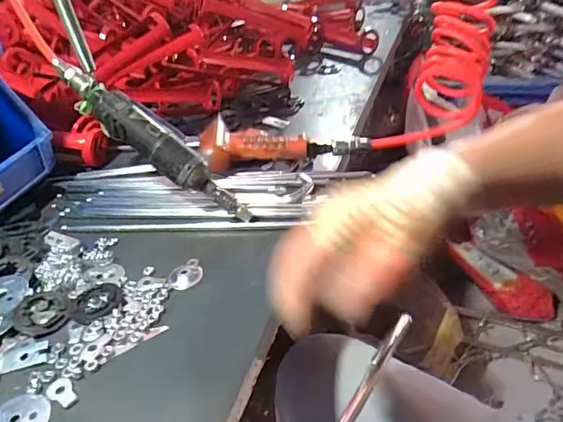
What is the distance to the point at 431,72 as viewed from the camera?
0.587 m

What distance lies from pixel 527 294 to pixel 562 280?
0.256 ft

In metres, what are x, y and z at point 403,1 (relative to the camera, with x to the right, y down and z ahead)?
(0.331, -0.571, 1.286)

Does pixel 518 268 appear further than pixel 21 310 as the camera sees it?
Yes

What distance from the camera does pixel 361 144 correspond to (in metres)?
0.591

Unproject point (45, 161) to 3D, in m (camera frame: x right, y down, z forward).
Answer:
(-0.305, -0.064, 0.597)

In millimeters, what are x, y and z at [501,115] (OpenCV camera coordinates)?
(543, -235, 1175)

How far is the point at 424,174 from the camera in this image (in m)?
0.329

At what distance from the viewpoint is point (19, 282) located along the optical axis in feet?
1.479

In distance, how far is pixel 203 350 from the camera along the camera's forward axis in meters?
0.389

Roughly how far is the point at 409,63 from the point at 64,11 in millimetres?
964

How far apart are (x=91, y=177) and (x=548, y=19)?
3.814ft

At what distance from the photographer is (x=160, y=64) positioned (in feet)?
2.650

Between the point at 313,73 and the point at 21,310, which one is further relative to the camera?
the point at 313,73

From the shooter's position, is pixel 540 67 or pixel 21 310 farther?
pixel 540 67

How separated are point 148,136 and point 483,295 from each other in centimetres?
90.5

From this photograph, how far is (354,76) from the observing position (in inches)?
34.41

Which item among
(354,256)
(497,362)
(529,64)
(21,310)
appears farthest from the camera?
(529,64)

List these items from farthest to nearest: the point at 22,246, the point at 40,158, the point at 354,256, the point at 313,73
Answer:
the point at 313,73 → the point at 40,158 → the point at 22,246 → the point at 354,256

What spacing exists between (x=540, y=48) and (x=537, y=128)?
103.5 centimetres

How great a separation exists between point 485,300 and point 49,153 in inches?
37.99

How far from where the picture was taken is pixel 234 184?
0.576 m

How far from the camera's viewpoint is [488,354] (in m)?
1.010
